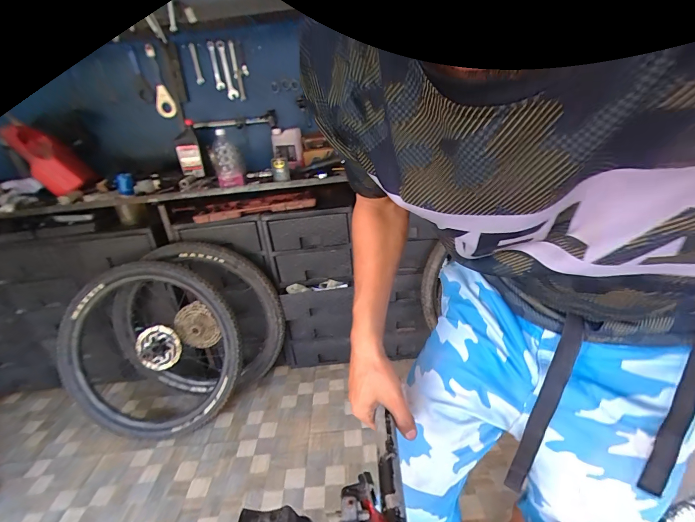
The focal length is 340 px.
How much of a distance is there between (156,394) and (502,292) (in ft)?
5.36

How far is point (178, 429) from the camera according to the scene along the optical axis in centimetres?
129.6

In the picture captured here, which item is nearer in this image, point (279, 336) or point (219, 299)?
point (219, 299)

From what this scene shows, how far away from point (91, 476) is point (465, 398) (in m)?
1.44

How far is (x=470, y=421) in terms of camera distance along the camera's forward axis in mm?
487

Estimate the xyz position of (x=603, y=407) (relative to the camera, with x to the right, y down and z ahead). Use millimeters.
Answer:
(321, 184, 425)

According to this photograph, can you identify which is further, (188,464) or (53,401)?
(53,401)

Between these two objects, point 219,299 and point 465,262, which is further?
point 219,299

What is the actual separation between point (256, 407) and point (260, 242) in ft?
2.30

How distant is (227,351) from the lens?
1.29 m

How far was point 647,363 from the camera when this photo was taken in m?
0.41

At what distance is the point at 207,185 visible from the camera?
1.38 metres

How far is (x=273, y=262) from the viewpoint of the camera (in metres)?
1.36

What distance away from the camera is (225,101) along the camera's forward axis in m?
1.46

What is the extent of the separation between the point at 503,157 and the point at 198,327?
1.42m

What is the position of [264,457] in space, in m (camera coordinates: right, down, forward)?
(-0.293, 0.698, 1.201)

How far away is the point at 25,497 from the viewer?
1147mm

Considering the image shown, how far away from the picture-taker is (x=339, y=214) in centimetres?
131.5

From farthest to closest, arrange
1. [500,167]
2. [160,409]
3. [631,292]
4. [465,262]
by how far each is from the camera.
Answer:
[160,409]
[465,262]
[631,292]
[500,167]

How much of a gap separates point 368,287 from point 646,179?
33.1 cm

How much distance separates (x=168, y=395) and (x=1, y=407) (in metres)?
0.80

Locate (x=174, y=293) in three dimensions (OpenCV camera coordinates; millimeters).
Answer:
(-731, 135, 1426)

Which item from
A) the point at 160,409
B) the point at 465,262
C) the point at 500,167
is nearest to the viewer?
the point at 500,167
